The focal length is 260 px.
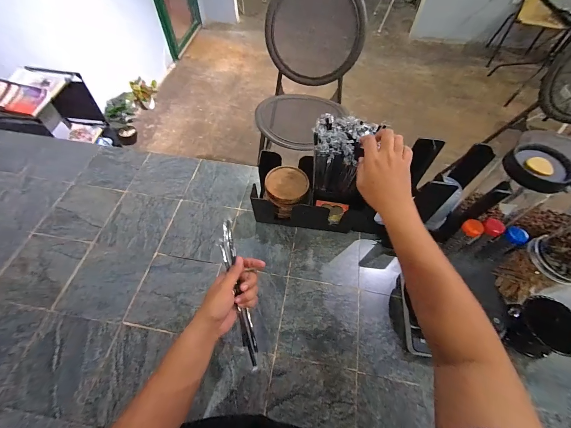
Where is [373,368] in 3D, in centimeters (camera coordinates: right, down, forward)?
(15.6, 27.7, 46.4)

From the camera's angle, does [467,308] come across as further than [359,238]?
No

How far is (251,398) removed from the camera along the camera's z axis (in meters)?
0.440

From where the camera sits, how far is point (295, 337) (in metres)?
0.494

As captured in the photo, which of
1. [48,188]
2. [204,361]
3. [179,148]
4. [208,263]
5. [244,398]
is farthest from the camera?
[179,148]

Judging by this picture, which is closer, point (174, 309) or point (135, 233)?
point (174, 309)

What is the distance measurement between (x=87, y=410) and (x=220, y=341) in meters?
0.227

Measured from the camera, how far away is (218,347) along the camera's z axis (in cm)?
48.0

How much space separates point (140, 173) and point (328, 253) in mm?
553

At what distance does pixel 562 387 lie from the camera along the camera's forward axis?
0.463m

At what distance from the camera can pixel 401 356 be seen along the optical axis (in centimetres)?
48.0

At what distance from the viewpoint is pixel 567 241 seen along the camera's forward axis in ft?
1.380

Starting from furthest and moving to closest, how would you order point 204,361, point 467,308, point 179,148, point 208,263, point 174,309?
point 179,148
point 208,263
point 174,309
point 204,361
point 467,308

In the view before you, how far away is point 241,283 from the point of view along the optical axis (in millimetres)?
390

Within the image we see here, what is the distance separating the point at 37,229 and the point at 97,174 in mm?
190

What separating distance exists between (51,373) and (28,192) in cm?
47.1

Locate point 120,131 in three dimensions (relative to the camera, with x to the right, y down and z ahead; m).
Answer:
(-1.326, -0.659, 2.086)

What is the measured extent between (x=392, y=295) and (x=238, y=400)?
1.142ft

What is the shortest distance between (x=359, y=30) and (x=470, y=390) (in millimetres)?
1262

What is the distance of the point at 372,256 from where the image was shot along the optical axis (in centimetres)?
59.1

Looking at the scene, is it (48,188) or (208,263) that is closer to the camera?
(208,263)

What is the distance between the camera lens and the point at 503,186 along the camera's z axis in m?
0.455

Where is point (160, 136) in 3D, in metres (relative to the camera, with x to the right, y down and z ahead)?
(-1.109, -0.685, 2.298)
